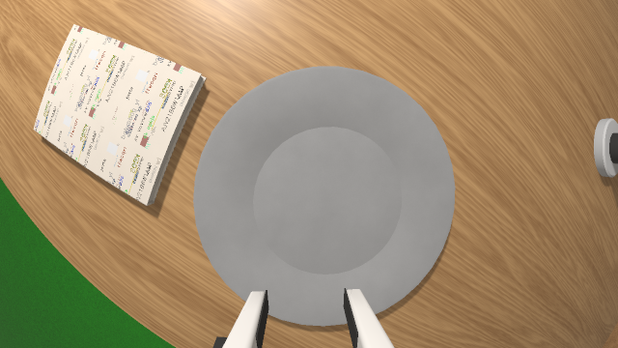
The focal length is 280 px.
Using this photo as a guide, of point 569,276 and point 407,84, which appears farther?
point 569,276

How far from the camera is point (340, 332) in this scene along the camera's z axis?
0.250 meters

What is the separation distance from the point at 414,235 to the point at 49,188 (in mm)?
386

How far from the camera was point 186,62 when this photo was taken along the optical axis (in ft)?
0.718

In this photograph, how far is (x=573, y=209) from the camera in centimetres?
26.1

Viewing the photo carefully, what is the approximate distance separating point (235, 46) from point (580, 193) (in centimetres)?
46.8

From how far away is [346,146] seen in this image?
23.0 cm

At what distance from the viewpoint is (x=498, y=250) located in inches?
10.03

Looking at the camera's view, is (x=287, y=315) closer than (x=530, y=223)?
Yes

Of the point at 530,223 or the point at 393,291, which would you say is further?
the point at 530,223

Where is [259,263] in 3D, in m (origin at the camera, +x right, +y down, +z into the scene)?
(-0.042, 0.076, 0.229)

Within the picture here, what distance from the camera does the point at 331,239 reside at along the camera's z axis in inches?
9.30

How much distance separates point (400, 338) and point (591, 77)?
0.458 metres

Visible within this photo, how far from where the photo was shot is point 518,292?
0.865 feet

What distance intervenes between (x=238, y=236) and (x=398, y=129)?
6.31 inches

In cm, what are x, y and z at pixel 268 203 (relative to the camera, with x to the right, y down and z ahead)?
(-3.3, 2.4, 23.0)

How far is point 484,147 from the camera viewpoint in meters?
0.243
